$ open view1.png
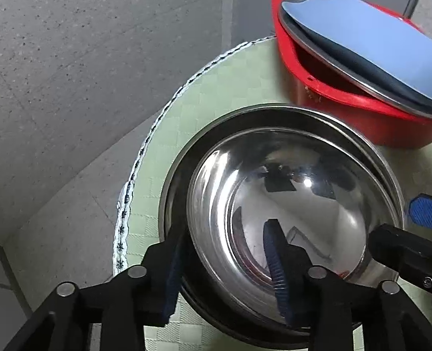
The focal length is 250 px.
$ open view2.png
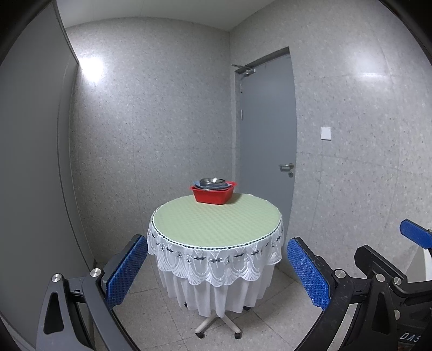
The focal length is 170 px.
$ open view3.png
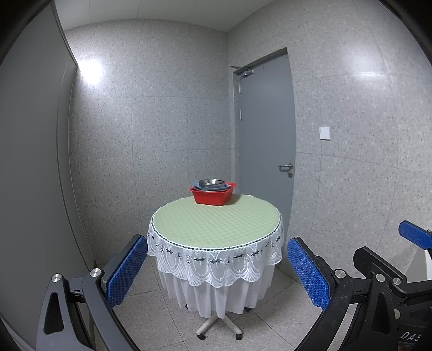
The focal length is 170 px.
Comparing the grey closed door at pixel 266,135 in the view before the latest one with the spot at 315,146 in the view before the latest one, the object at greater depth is the grey closed door at pixel 266,135 in the view before the latest one.
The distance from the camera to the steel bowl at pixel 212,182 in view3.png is 101 cm.
